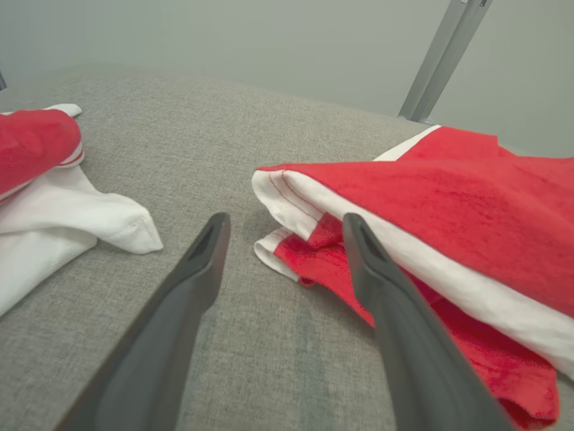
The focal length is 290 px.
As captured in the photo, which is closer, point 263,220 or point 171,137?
point 263,220

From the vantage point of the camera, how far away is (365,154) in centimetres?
24.7

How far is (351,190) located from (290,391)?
0.294ft

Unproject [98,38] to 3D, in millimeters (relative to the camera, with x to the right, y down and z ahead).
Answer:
(-398, -376, 575)

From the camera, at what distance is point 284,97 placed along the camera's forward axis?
0.312 m

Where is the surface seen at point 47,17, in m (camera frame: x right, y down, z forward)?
(-0.501, -0.414, 0.552)

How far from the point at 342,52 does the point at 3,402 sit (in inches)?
25.05

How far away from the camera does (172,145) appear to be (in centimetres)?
21.3

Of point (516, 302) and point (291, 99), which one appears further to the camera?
point (291, 99)

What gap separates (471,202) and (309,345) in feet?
0.324

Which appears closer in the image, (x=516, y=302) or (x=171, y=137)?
(x=516, y=302)

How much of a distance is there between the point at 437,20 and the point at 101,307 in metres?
0.646

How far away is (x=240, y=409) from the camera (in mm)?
113

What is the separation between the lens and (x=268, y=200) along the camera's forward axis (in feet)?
0.475

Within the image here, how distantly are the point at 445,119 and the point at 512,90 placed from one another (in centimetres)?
12.9

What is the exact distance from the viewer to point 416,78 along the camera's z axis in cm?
57.9

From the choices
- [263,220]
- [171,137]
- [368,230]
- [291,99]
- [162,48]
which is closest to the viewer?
[368,230]

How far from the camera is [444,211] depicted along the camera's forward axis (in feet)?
0.440

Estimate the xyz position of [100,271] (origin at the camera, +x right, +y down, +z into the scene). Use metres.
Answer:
(-0.091, 0.027, 0.138)

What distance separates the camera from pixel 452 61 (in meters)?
0.556

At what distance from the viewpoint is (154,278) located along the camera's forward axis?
14.1 cm

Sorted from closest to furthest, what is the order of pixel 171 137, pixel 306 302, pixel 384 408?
1. pixel 384 408
2. pixel 306 302
3. pixel 171 137

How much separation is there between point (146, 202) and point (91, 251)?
41mm
